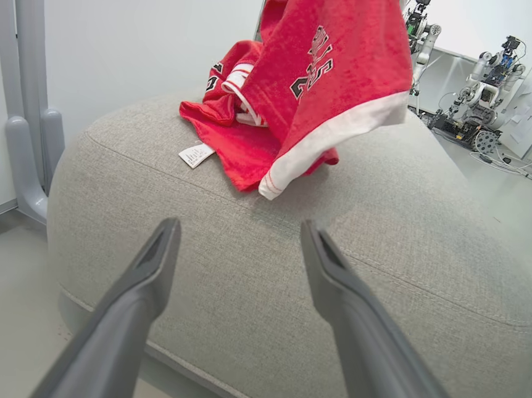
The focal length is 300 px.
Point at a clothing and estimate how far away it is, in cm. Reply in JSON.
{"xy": [318, 85], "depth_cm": 22.4}
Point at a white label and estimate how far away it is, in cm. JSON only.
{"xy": [197, 153], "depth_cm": 30.0}
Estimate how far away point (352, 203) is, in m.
0.29
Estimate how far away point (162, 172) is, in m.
0.29
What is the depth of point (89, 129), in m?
0.34
